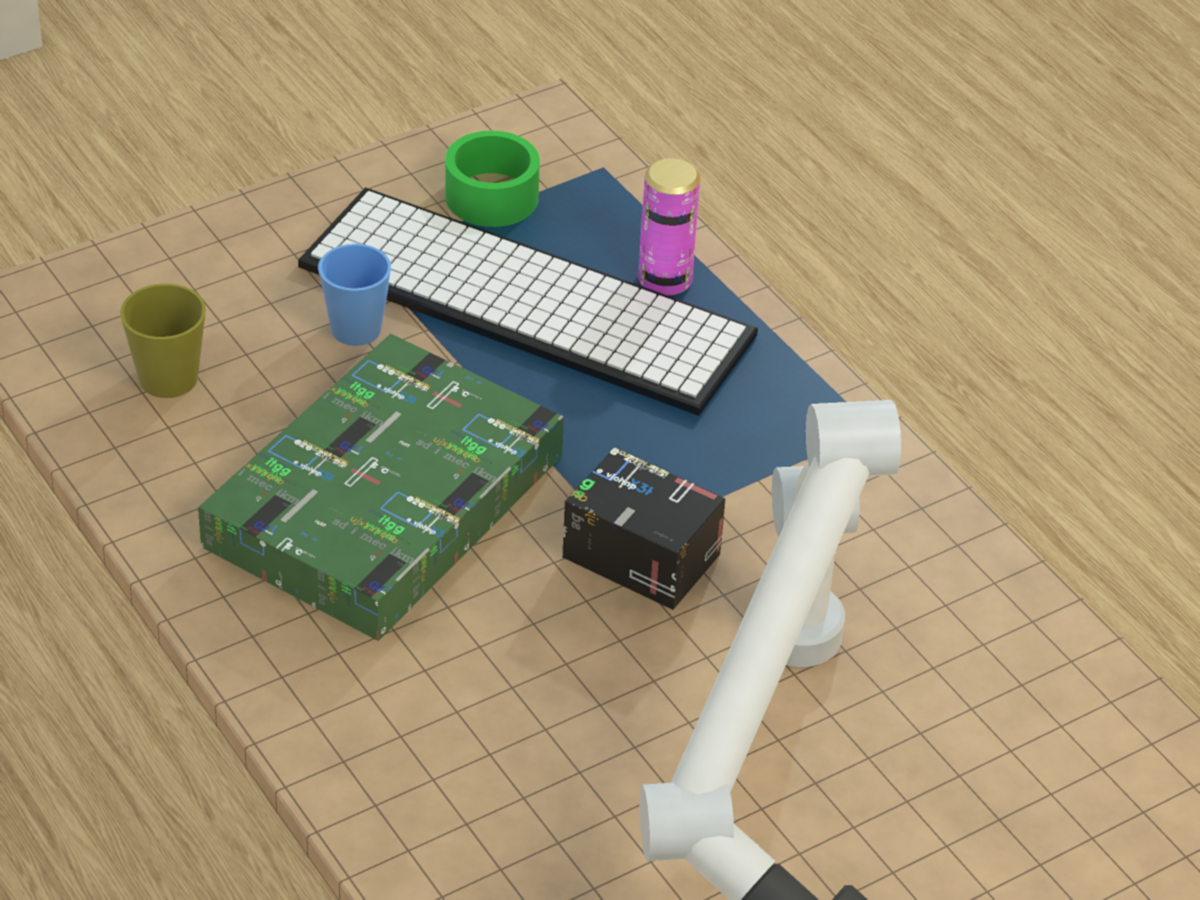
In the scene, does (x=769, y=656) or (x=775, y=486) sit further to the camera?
(x=775, y=486)

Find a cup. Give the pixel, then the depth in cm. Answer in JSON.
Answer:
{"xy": [165, 337], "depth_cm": 272.2}

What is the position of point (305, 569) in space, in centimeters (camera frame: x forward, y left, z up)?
(257.4, 25.3, -10.3)

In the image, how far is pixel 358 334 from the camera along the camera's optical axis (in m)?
2.837

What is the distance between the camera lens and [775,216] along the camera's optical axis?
14.394 ft

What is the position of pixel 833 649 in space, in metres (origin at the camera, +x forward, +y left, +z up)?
(2.572, -0.200, -0.171)

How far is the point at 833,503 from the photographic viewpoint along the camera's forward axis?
2.281 meters

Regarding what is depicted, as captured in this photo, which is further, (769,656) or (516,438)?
(516,438)

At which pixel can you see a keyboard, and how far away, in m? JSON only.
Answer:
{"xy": [543, 302], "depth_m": 2.880}

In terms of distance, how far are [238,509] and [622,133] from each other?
79.02 inches

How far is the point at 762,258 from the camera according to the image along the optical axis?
14.162 ft

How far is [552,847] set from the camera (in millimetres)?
2420

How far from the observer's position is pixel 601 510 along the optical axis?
102.35 inches

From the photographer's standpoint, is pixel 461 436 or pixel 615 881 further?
pixel 461 436

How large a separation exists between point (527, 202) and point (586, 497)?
1.565ft

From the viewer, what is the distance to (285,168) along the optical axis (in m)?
4.422

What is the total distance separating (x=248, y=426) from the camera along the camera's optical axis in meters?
2.763

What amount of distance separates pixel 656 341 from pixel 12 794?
1144mm

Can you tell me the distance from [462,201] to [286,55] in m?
1.723
